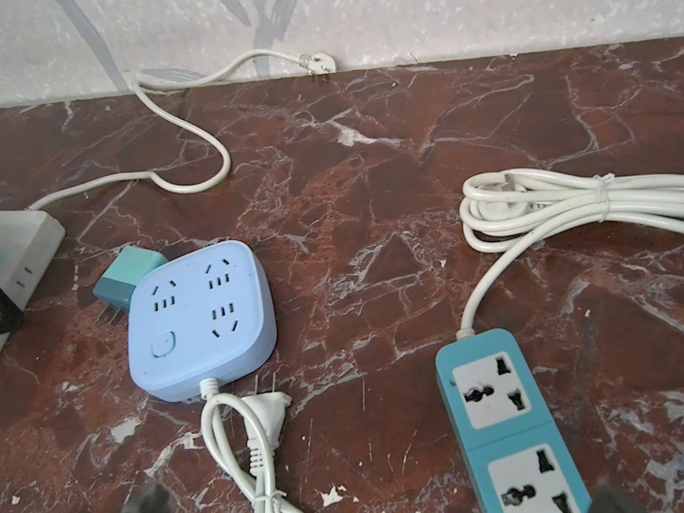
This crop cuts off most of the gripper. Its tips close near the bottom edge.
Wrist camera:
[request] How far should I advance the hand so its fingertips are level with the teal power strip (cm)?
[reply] 8.9cm
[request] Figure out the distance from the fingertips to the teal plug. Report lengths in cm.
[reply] 31.4cm
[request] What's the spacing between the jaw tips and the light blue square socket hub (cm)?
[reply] 23.3cm
